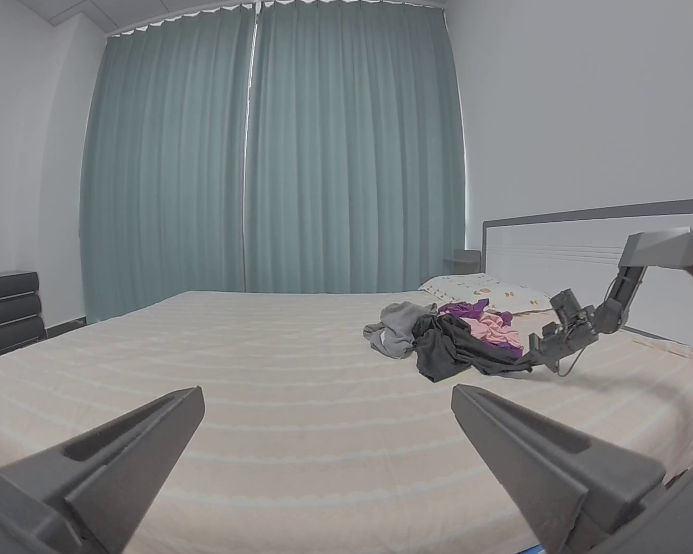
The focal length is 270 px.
Question: Say the depth of pixel x=150, y=105.
Answer: 1.69 m

Question: Tell me which of pixel x=466, y=450 and pixel x=246, y=264 is more distant from the lens.
Answer: Pixel x=246, y=264

Question: Would you say pixel x=505, y=191 sits under 3 m away from the camera? (Y/N)
Answer: Y

Question: Give me the range from the camera to pixel x=177, y=86.
Answer: 1.69 m

